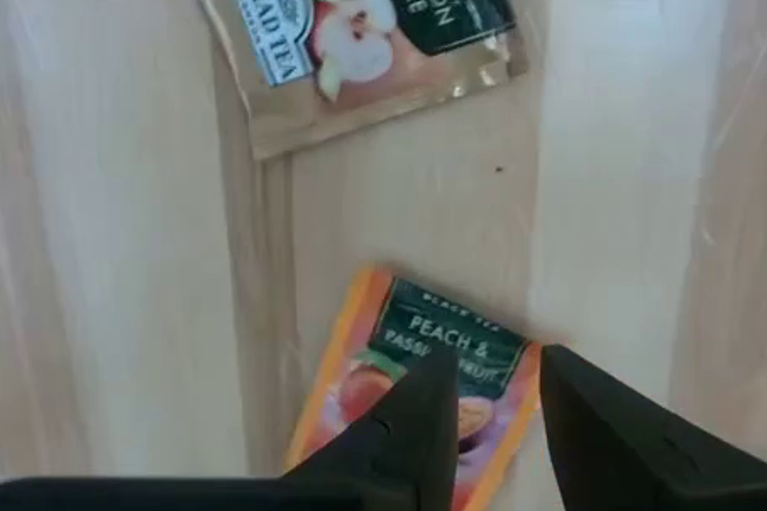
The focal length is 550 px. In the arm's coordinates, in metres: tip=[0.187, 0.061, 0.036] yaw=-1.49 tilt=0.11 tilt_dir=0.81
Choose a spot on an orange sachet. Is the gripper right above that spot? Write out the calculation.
Orange sachet: pixel (486, 361)
Going straight down, the gripper lands at: (498, 286)
Offset right in the image ≈ -0.003 m
Offset up in the image ≈ -0.023 m
Image right, in the arm's axes = (cos(yaw), sin(yaw)) = (cos(-1.49), sin(-1.49)) = (0.081, -0.997)
Image up, in the arm's axes = (-sin(yaw), cos(yaw)) = (0.997, 0.081)
Move = offset right · image right + offset up · image up = -0.003 · (0.081, -0.997) + (-0.023) · (0.997, 0.081) = (-0.023, 0.001) m
Target = tip + move = (0.187, 0.061) + (-0.023, 0.001) = (0.164, 0.062) m
Length of the move = √((-0.023)² + 0.001²) = 0.023 m
Lined up (within 0.02 m)? 0.023 ≥ 0.02, so no
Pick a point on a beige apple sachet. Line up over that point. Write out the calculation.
Beige apple sachet: pixel (363, 31)
Going straight down, the gripper lands at: (498, 286)
Offset right in the image ≈ -0.036 m
Offset up in the image ≈ 0.067 m
Image right, in the arm's axes = (cos(yaw), sin(yaw)) = (cos(-1.49), sin(-1.49)) = (0.081, -0.997)
Image up, in the arm's axes = (-sin(yaw), cos(yaw)) = (0.997, 0.081)
Move = offset right · image right + offset up · image up = -0.036 · (0.081, -0.997) + 0.067 · (0.997, 0.081) = (0.064, 0.041) m
Target = tip + move = (0.187, 0.061) + (0.064, 0.041) = (0.251, 0.102) m
Length of the move = √(0.064² + 0.041²) = 0.076 m
Lined up already (within 0.02 m)? 0.076 ≥ 0.02, so no
